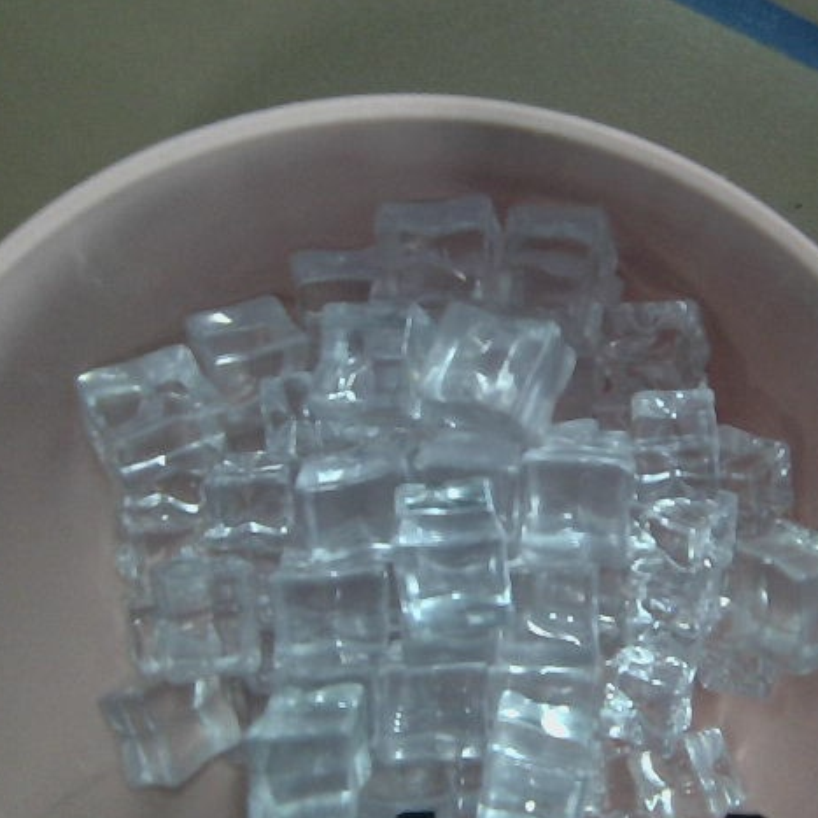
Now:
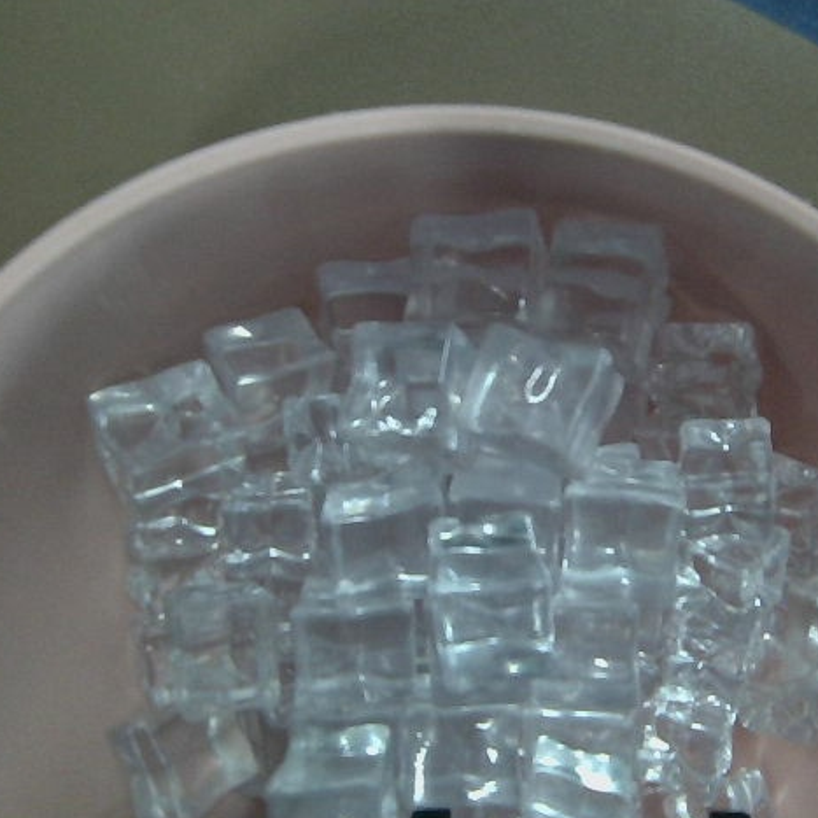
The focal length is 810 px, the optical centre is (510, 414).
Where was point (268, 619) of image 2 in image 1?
[250, 589]
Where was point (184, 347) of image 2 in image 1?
[167, 332]
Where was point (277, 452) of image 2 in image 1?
[256, 432]
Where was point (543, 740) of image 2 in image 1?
[509, 694]
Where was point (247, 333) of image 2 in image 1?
[226, 319]
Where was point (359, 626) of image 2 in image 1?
[335, 593]
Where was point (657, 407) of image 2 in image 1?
[613, 383]
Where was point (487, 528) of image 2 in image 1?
[450, 492]
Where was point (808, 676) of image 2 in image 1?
[758, 633]
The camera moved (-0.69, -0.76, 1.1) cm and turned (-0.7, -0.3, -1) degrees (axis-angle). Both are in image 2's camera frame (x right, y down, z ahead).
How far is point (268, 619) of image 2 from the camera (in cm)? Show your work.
In image 1: (250, 589)
Lens distortion: small
Corrected for the turn = (250, 589) rotated by (0.7, 0.3, 1) degrees = (252, 574)
Disparity in y = 574 - 619 = -45 px
Pixels from centre = 574 - 414 = 160 px
Depth = (focal length * move down - pixels from centre * move ahead) / disparity = (810 * (-0.76) - 160 * 1.1) / (-45) = (-615.6 - 176) / (-45) = -791.6 / (-45) = 17.6 cm
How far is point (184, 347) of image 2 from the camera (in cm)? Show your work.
In image 1: (167, 332)
Lens distortion: small
Corrected for the turn = (167, 332) rotated by (0.7, 0.3, 1) degrees = (173, 316)
Disparity in y = 316 - 347 = -31 px
Pixels from centre = 316 - 414 = -98 px
Depth = (focal length * move down - pixels from centre * move ahead) / disparity = (810 * (-0.76) - (-98) * 1.1) / (-31) = (-615.6 - (-107.8)) / (-31) = -507.8 / (-31) = 16.4 cm
